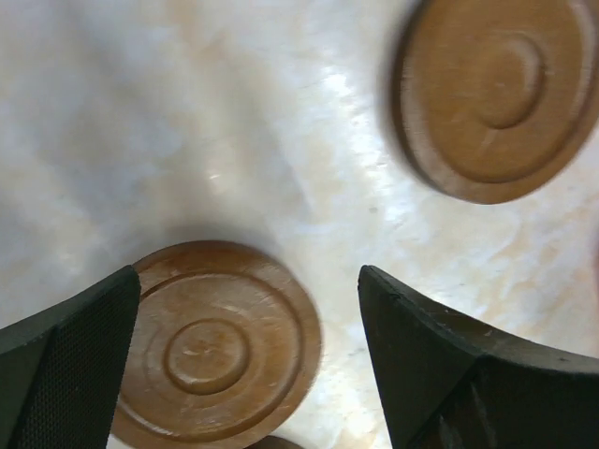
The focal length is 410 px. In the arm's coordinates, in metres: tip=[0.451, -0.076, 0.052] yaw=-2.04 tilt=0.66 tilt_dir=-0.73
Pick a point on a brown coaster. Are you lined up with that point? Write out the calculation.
Brown coaster: at (504, 65)
Where the gripper would land if lowered vertically: (235, 253)
Error right in the picture ≈ 0.120 m
Error up in the picture ≈ 0.081 m
Picture right, in the arm's axes = (cos(yaw), sin(yaw)) = (cos(-2.04), sin(-2.04)) = (-0.452, -0.892)
Picture up, in the arm's axes = (-sin(yaw), cos(yaw)) = (0.892, -0.452)
Move = error right × picture right + error up × picture up = 0.120 × (-0.452, -0.892) + 0.081 × (0.892, -0.452) = (0.018, -0.144) m
Target = tip + move = (0.451, -0.076) + (0.018, -0.144) = (0.469, -0.220) m
Length of the move = √(0.018² + (-0.144)²) = 0.145 m
Lined up (within 0.02 m)? 0.145 ≥ 0.02, so no
